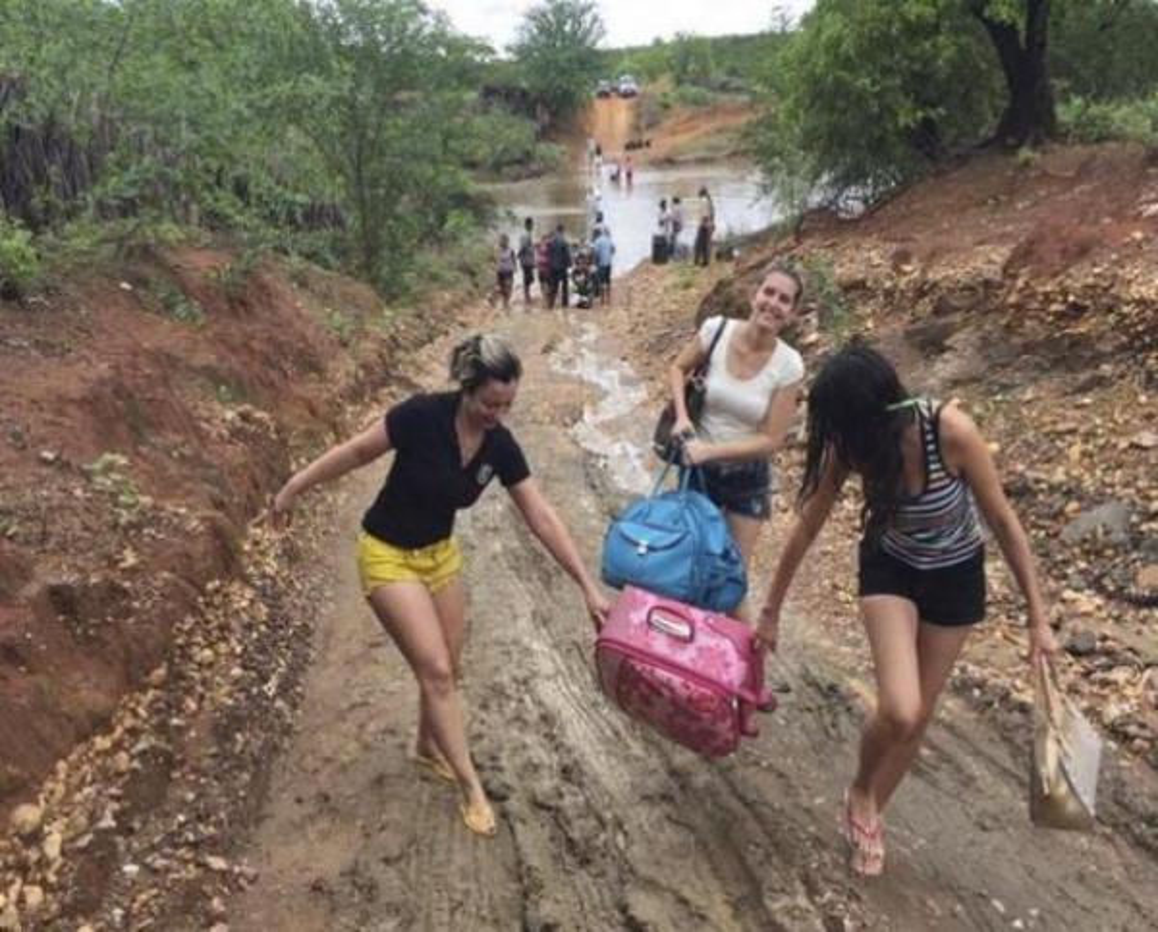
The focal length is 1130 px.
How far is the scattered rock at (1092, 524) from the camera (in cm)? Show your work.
Opposite edges: (1063, 529), (1129, 528)
Physical size: about 36.0 cm
Apparent size = sqrt((1129 - 1063)^2 + (529 - 528)^2) = 66 px
Distance = focal length * physical size / apparent size = 1130 * 36.0 / 66 = 616.4 cm
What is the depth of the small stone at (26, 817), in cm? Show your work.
Opposite edges: (10, 817), (42, 817)
Physical size: about 10.8 cm
Apparent size = 42 - 10 = 32 px
Distance = focal length * physical size / apparent size = 1130 * 10.8 / 32 = 381.4 cm
